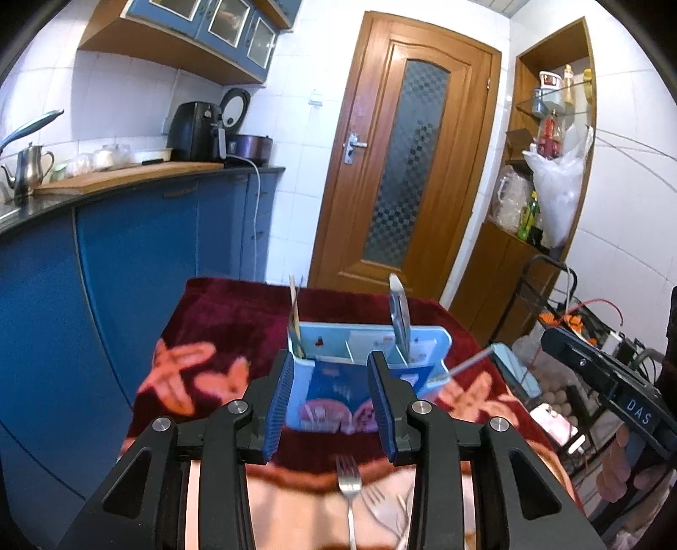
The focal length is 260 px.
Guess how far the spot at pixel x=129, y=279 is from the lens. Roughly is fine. 53 cm from the camera.
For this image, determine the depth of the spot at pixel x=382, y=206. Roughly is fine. Around 142 cm.
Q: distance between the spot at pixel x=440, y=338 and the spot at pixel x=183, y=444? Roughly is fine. approx 31 cm
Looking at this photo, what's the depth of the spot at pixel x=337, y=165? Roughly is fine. It's 134 cm away.
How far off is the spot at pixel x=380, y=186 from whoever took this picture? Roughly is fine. Maybe 137 cm.
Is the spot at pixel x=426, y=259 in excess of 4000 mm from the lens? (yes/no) No.
